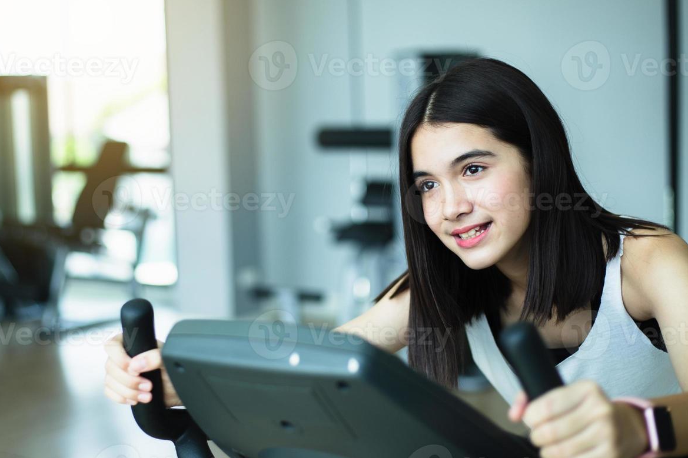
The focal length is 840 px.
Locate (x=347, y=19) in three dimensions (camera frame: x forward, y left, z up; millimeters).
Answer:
(4369, -18, 1093)

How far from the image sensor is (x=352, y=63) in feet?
14.2

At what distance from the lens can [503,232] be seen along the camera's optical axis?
118 cm

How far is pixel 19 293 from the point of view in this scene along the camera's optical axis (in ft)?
13.0

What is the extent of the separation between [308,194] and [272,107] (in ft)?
1.70

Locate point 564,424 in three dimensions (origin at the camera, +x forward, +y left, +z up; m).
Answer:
(0.65, -0.17, -0.15)

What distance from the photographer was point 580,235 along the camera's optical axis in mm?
1227

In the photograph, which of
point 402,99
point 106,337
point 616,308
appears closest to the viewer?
point 616,308

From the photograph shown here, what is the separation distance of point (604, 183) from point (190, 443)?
317cm

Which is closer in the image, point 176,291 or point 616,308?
point 616,308

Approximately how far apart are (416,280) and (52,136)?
2809mm

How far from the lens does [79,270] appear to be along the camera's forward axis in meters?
4.34

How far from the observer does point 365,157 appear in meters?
4.47

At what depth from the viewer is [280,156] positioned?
182 inches

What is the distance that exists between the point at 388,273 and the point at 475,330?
267cm

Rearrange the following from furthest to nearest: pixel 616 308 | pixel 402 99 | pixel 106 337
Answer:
pixel 106 337
pixel 402 99
pixel 616 308

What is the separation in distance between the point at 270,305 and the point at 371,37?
1.54m

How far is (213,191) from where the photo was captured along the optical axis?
4.27 metres

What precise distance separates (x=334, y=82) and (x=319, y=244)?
889 millimetres

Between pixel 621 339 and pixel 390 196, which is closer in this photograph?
pixel 621 339

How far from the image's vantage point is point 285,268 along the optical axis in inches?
185

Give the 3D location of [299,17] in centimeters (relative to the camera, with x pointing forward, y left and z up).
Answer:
(450, 24, 114)
